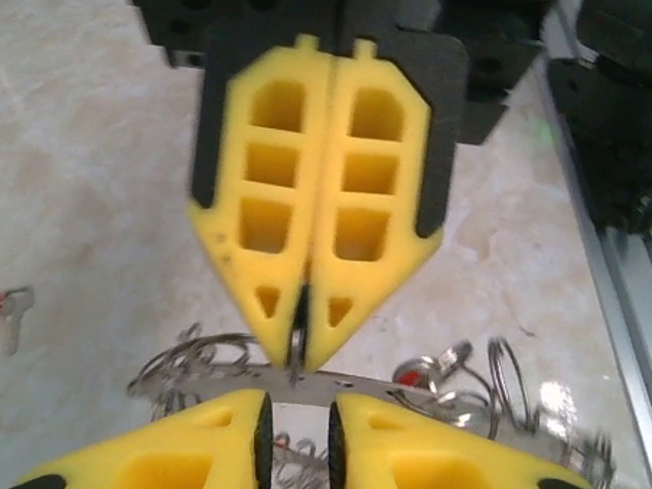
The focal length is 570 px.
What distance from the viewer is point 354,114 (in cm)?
11.5

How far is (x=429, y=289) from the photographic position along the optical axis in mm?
385

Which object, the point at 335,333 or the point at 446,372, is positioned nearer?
the point at 335,333

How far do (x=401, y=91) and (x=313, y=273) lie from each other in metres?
0.040

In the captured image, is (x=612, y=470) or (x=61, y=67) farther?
(x=61, y=67)

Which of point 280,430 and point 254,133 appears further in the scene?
point 280,430

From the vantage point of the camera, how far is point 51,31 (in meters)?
0.614

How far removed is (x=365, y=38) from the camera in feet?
0.364

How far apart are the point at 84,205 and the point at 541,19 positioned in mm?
391

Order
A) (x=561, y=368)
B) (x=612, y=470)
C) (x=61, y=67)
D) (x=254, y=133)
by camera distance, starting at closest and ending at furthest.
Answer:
(x=254, y=133)
(x=612, y=470)
(x=561, y=368)
(x=61, y=67)

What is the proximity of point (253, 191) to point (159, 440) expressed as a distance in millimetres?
52

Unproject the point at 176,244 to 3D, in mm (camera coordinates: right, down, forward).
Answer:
(-111, 0, 416)

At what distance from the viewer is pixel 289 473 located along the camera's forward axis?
31.4 cm

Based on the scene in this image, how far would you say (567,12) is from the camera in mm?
596

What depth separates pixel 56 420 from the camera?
13.12 inches

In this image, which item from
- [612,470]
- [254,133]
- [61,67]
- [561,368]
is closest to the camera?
[254,133]

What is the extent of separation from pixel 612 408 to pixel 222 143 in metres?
0.309

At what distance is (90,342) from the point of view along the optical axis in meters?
0.366

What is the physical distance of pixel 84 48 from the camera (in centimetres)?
58.7

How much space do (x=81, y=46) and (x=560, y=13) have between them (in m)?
0.513

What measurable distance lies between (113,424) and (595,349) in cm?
29.2

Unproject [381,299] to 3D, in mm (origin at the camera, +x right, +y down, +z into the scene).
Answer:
(11, 11, 114)

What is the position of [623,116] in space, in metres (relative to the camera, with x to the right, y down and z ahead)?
(0.223, -0.096, 0.429)
